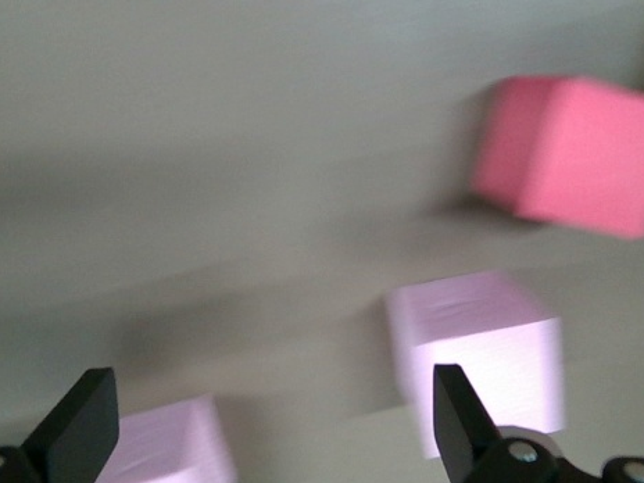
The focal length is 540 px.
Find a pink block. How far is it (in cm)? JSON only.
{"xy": [583, 153], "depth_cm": 23.4}
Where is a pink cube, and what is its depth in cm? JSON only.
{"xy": [171, 461], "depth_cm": 25.3}
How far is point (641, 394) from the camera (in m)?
0.33
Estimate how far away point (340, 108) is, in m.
0.28
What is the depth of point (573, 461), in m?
0.33
